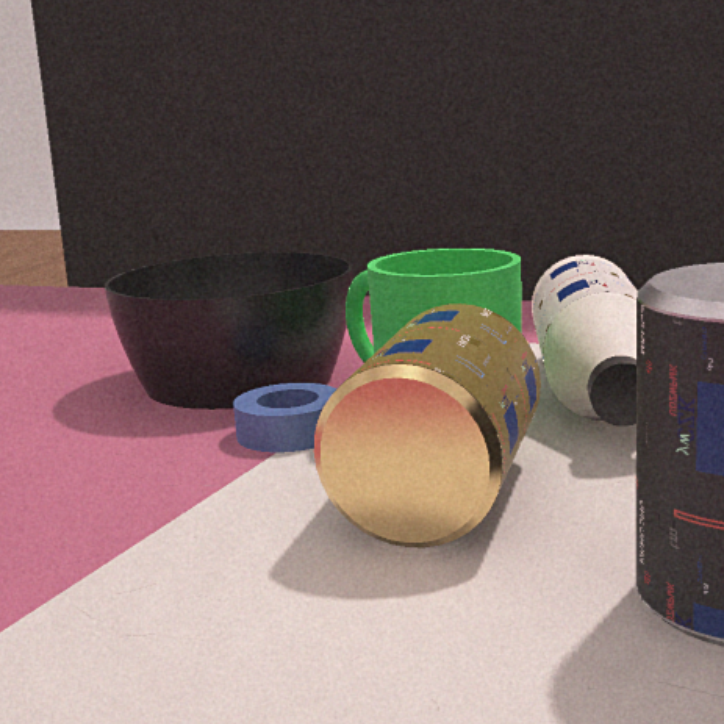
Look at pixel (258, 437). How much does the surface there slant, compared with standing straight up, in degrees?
0 degrees
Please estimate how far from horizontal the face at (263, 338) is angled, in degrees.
78 degrees
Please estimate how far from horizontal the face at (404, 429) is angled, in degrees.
90 degrees
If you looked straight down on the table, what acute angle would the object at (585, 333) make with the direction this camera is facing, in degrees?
7 degrees
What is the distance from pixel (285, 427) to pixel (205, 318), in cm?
8.7cm
